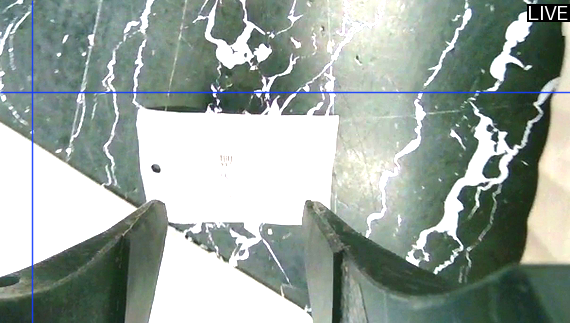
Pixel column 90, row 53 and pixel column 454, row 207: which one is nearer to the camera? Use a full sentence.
Between pixel column 90, row 53 and pixel column 454, row 207, the one closer to the camera is pixel column 90, row 53.
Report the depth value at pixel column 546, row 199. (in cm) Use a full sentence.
From the lens, pixel column 546, row 199 is about 18.9 cm away.
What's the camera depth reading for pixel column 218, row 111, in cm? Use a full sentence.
Pixel column 218, row 111 has a depth from the camera of 19.5 cm.
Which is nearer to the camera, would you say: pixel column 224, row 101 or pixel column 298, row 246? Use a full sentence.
From the camera's viewpoint, the closer of pixel column 224, row 101 and pixel column 298, row 246 is pixel column 224, row 101.
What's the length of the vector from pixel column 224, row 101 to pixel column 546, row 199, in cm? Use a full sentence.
The actual distance between pixel column 224, row 101 and pixel column 546, row 199 is close to 15.1 cm.
